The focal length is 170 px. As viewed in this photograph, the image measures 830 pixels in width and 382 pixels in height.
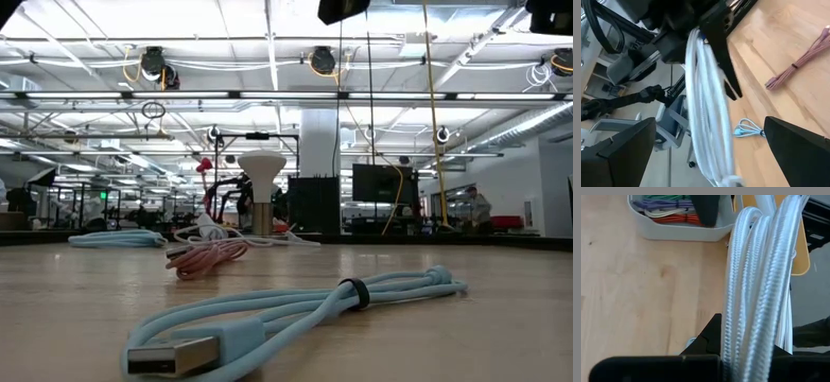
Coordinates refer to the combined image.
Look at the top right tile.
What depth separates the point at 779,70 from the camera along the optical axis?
0.411 metres

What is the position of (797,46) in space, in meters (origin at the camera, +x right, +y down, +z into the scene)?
(0.212, -0.110, 0.401)

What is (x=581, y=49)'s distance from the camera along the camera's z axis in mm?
4375

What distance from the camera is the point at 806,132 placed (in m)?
0.082

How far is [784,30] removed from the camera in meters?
0.457

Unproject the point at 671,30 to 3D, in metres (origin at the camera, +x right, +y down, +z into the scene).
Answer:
(-0.031, -0.057, 0.150)

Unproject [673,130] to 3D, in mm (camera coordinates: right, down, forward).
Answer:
(-283, 316, 1429)

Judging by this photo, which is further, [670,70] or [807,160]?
[670,70]

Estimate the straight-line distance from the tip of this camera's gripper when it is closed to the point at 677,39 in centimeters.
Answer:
8.5

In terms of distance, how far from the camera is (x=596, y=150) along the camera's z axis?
0.059m

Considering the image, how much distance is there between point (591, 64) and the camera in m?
4.564

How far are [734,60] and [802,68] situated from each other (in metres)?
0.251

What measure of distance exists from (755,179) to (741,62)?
1.109ft

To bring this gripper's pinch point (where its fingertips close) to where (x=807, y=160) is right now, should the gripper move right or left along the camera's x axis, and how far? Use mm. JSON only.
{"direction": "right", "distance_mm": 41}

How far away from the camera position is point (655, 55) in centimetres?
17.4

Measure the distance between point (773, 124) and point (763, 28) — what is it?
19.65 inches

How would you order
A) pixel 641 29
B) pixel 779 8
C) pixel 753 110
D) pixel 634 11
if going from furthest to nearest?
1. pixel 641 29
2. pixel 779 8
3. pixel 753 110
4. pixel 634 11

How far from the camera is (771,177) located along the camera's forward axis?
1.058ft

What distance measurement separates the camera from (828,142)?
0.239 ft

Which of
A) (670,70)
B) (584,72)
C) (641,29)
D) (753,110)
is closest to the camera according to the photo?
(753,110)

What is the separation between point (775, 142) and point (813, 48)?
34.2cm

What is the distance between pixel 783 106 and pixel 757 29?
0.299m

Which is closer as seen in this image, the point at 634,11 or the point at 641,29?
the point at 634,11

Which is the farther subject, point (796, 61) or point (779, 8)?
point (779, 8)

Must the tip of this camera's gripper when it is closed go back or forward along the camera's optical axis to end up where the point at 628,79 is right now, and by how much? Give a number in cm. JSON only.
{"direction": "forward", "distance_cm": 5.5}

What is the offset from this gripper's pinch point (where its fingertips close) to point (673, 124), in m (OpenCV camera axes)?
(-0.279, 0.255, 1.335)

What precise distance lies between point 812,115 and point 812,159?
0.926 feet
